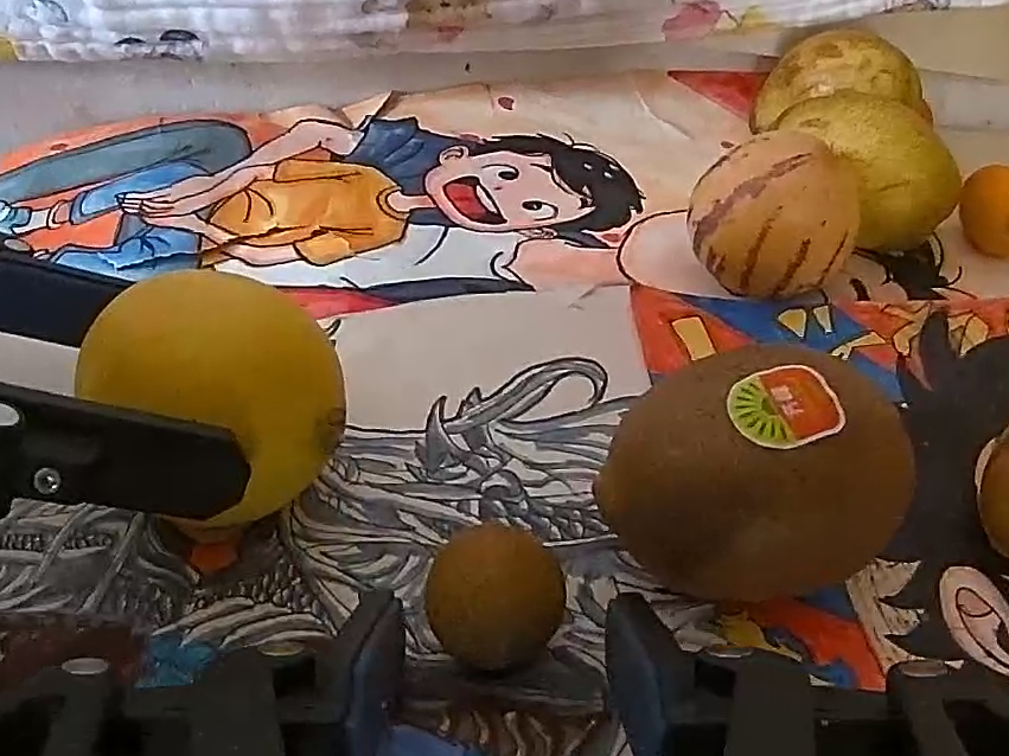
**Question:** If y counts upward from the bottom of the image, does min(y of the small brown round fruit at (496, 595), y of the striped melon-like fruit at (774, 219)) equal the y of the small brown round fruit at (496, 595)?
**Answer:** yes

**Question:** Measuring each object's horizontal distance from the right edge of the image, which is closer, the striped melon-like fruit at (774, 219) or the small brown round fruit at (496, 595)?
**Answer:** the striped melon-like fruit

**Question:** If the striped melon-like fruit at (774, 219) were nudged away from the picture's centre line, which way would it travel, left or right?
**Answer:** right

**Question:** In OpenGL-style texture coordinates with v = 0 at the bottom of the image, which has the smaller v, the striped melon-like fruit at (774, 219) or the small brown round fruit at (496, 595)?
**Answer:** the small brown round fruit

